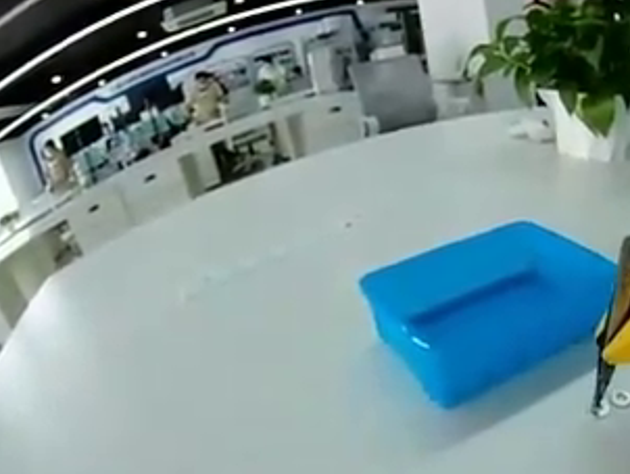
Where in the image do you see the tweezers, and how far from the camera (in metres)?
[614, 322], 0.194 metres

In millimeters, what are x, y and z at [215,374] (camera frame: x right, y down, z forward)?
(-93, 118, 378)

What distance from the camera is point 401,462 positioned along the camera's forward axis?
0.234 metres

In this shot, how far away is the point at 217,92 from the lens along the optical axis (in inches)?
196.12

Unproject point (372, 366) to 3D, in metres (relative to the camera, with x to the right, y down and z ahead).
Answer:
(0.043, 0.099, 0.324)

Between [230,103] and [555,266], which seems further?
[230,103]

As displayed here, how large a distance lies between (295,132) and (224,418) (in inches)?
103.78

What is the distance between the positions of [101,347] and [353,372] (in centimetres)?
36.6

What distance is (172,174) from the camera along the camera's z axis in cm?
246.5

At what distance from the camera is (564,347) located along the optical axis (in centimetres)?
27.3

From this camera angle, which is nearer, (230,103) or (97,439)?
(97,439)

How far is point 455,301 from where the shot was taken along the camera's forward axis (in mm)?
358

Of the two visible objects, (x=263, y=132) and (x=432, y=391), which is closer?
(x=432, y=391)

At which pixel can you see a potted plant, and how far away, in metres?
(606, 42), 0.512 metres

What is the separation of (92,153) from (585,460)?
532.0cm

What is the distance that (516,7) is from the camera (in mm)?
2486

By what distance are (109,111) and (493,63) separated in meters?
5.410

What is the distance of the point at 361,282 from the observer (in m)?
0.337

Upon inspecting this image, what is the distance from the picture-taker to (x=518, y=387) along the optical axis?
25.7 cm
